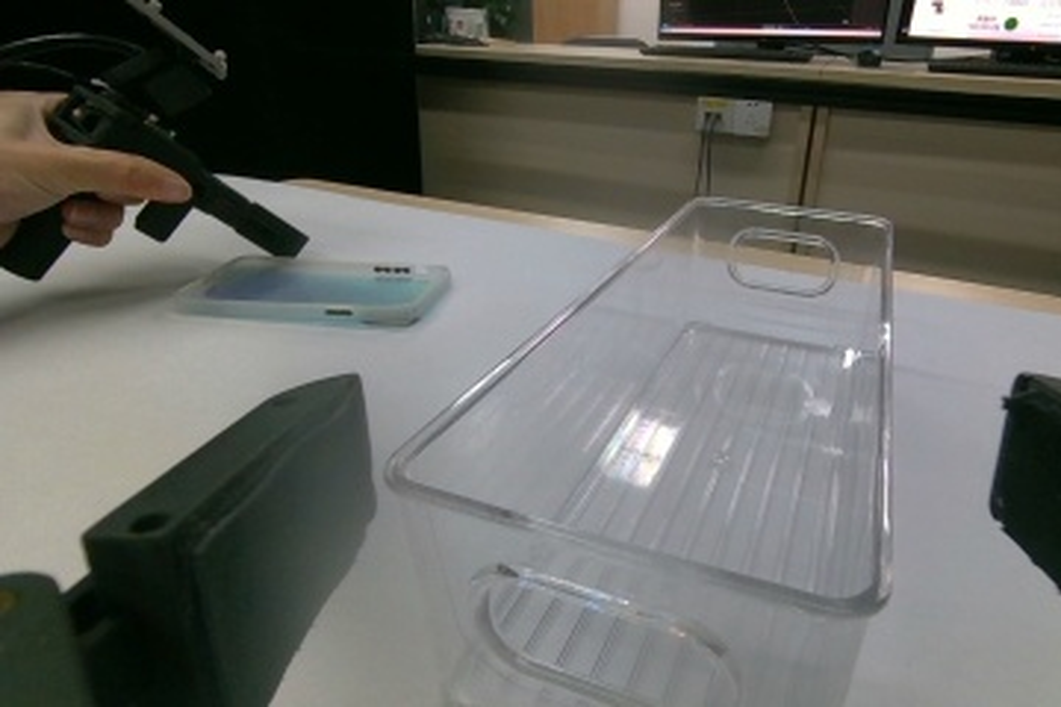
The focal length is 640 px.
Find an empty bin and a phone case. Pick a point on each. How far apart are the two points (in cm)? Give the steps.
Empty bin: pixel (694, 428), depth ≈ 27.9 cm
Phone case: pixel (316, 293), depth ≈ 38.4 cm
Offset in the image plane ≈ 22.6 cm
Depth offset = 38.4 - 27.9 = 10.5 cm
Total distance = √(offset in the image plane² + depth offset²) = √(22.6² + 10.5²) = 24.9 cm
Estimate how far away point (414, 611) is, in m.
0.189
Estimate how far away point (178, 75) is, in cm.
36.9
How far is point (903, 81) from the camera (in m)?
1.030
